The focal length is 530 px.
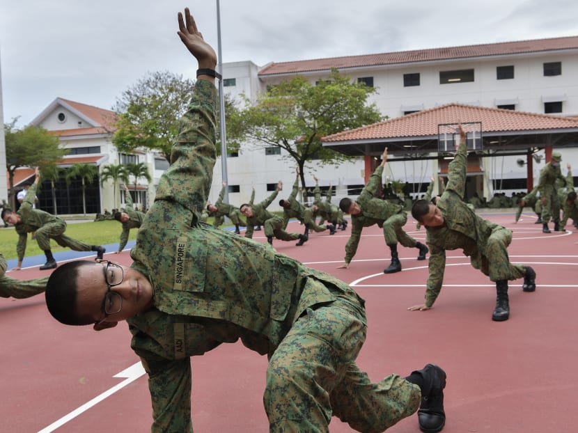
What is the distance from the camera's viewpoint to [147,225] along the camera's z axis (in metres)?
2.27

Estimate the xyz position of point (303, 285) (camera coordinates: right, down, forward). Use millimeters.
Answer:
(62, 301, 2305)

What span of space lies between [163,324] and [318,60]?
144 ft

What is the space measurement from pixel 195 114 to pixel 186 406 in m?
1.37

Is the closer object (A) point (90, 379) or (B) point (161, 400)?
(B) point (161, 400)

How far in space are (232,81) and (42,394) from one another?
128 feet

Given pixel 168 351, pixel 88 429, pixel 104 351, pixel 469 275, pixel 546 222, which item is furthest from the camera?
pixel 546 222

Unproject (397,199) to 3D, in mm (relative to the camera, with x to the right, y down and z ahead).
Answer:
(5623, -880, 27406)

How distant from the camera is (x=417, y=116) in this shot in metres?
27.6

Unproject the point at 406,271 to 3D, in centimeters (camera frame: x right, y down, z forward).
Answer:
(209, 97, 945)

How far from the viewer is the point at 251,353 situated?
4.76m

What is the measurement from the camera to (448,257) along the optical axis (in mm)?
10820

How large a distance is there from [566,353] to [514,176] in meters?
34.4

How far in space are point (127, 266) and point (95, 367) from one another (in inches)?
112

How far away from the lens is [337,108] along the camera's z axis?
30938 mm

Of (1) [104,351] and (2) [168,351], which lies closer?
(2) [168,351]

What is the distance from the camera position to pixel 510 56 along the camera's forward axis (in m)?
37.2

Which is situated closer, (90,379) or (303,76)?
(90,379)

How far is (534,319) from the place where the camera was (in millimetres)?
5598

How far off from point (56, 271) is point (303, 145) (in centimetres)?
3107

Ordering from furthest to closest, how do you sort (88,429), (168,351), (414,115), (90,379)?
(414,115) > (90,379) > (88,429) > (168,351)

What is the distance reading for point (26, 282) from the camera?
6711mm

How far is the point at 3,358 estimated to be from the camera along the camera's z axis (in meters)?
5.04
